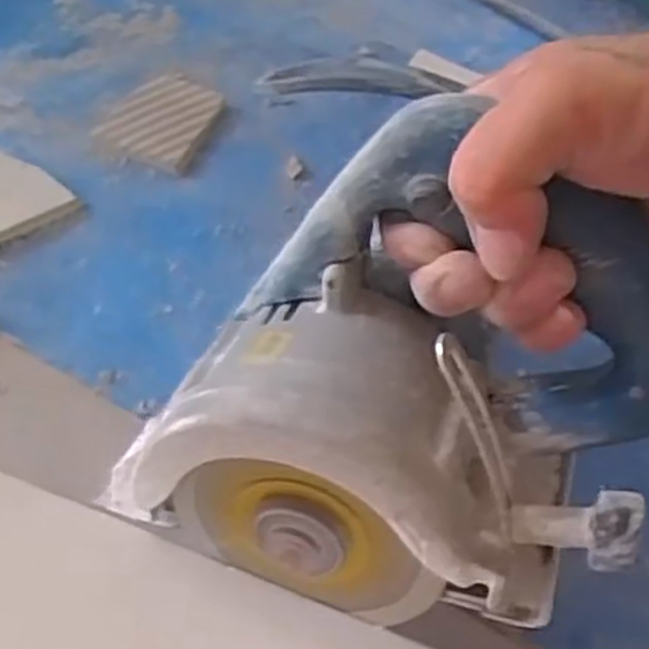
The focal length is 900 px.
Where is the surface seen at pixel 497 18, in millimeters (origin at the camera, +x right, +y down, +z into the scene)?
(121, -215, 634)

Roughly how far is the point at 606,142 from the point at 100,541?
227 mm

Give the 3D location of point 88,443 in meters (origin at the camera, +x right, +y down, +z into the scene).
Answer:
(-0.112, 0.057, 0.420)

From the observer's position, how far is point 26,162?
524mm

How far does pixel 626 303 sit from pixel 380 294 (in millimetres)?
83

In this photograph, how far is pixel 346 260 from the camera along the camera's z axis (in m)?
0.305

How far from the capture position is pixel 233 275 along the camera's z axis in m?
0.494

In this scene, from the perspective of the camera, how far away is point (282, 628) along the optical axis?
329 millimetres

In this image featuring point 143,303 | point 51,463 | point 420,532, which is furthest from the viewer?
point 143,303

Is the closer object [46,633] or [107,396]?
[46,633]

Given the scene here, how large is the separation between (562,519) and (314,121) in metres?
0.345

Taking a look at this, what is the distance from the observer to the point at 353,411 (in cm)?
28.0

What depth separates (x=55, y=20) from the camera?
0.604m

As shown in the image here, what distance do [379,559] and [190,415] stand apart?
0.085 meters

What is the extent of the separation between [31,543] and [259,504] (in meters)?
0.093

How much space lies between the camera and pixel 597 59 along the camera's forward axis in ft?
0.817

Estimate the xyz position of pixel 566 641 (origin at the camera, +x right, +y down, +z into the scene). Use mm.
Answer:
(103, 135, 394)

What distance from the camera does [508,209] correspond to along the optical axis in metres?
0.252

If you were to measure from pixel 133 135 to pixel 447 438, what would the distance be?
33.6 cm

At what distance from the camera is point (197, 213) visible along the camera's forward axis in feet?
1.699

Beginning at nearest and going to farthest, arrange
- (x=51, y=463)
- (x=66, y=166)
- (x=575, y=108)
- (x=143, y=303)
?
1. (x=575, y=108)
2. (x=51, y=463)
3. (x=143, y=303)
4. (x=66, y=166)

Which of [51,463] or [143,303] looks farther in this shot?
[143,303]

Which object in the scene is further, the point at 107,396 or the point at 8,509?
the point at 107,396
